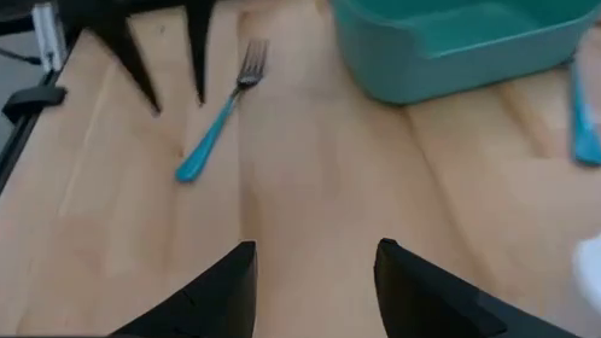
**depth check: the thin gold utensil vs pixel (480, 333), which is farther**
Thin gold utensil not visible.

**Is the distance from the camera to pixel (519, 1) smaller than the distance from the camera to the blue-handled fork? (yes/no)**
No.

